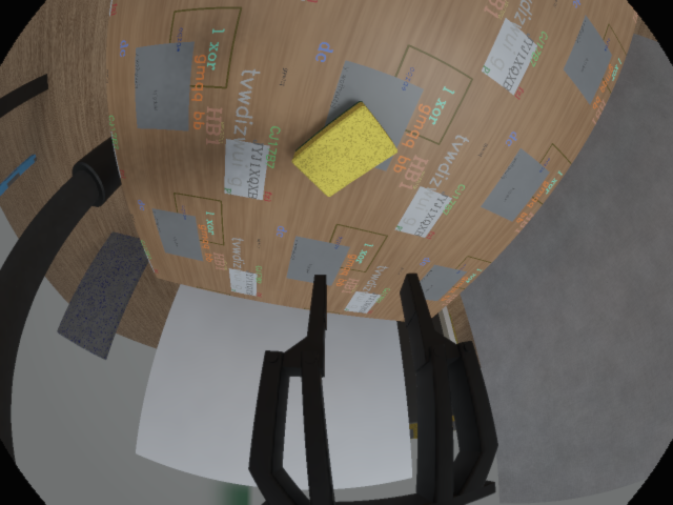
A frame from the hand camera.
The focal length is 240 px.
how far away is the sponge at (344, 149) from the camera in this shot
(Unit: millimeters)
214mm, roughly.

What's the depth to the point at (105, 223), in millimeters?
About 1203mm from the camera.

Estimate the real-world distance between the sponge at (344, 149) and the point at (192, 196). (Unit: millimeters)
approx 215mm

